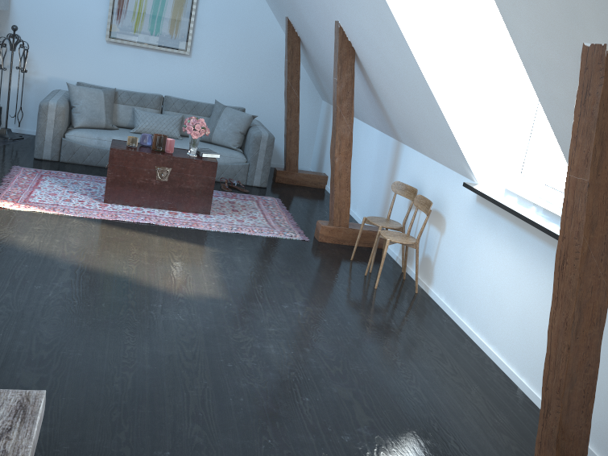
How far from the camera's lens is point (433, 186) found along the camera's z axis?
217 inches

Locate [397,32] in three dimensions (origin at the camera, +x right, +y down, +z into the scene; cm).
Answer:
(59, -124, 447)

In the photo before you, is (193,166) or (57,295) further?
(193,166)

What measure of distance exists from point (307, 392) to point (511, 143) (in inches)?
89.8

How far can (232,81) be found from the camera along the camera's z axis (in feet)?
28.8

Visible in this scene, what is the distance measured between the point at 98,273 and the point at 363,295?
181 centimetres

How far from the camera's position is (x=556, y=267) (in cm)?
276

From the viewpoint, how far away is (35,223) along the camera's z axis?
5382 mm

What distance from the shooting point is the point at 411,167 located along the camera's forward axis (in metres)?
5.97

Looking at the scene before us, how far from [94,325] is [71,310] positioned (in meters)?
0.22

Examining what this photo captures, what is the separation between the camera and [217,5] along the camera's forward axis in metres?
8.46

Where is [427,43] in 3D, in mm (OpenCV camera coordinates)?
(776, -1159, 4434)

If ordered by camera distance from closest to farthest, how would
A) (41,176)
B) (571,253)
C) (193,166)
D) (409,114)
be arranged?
(571,253) < (409,114) < (193,166) < (41,176)

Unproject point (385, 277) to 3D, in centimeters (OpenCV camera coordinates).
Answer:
(64, 39, 560)

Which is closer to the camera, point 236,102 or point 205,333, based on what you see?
point 205,333

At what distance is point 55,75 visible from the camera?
8.32 metres

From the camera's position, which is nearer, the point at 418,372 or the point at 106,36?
the point at 418,372

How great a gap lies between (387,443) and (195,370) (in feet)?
3.36

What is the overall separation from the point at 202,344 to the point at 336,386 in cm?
77

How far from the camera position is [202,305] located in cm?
443

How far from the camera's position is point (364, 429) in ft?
11.0

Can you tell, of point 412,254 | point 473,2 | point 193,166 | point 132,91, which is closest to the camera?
point 473,2

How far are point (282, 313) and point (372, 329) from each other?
579mm
